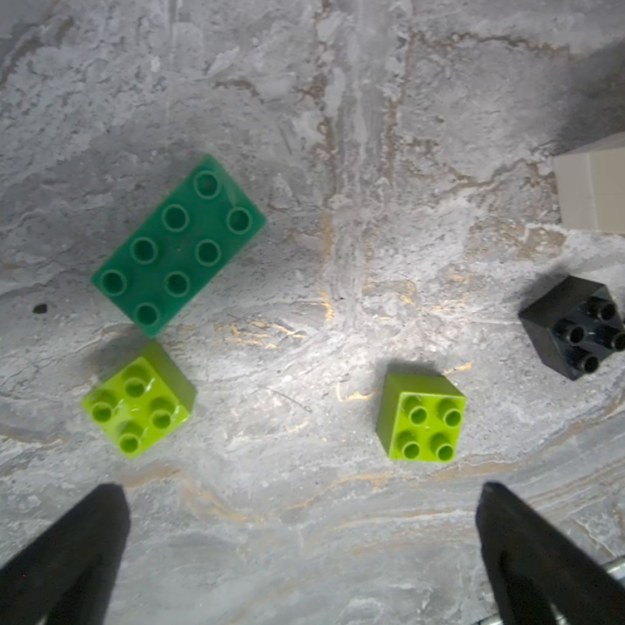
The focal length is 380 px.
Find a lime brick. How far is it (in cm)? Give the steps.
Position in the image: (141, 404)
Edge pixels: (118, 373), (167, 433)
Size in pixels = √((167 − 118)² + (433 − 373)²) = 77 px
Real size ≈ 3.0 cm
Distance = focal length × real size / size in pixels = 380 × 3.0 / 77 = 14.8 cm
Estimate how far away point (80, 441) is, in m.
0.172
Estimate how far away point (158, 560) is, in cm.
19.0
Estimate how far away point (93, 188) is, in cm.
15.0
